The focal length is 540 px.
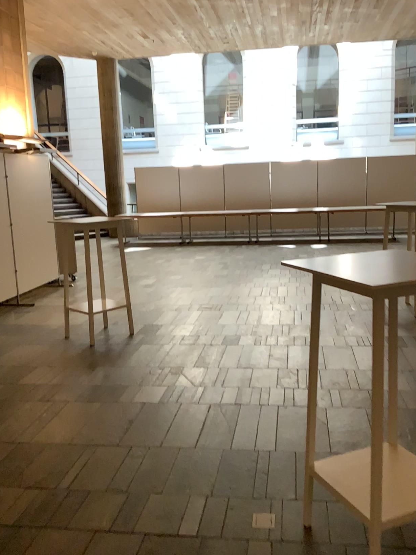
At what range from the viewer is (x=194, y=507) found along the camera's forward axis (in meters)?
2.58

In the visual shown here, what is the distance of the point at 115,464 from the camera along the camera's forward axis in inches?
118

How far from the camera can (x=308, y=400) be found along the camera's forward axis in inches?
88.3

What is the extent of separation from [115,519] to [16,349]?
114 inches

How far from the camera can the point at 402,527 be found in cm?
226

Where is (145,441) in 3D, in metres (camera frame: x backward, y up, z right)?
(-3.25, -0.97, -0.37)

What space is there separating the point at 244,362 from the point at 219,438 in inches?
52.3

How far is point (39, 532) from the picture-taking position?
2438mm

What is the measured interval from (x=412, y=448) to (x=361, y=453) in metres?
0.68

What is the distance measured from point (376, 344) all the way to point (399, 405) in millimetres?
1864

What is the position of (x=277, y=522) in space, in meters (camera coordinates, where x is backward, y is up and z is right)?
(-2.44, -1.09, 0.31)

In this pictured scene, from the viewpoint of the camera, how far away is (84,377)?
4326 millimetres

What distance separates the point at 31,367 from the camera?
15.0ft

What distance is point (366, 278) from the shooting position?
77.4 inches

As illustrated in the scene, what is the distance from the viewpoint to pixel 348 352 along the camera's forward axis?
15.1 ft

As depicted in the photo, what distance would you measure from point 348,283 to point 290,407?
1.83m

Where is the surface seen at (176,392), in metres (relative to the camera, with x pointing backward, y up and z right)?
(-3.95, -0.83, -0.23)
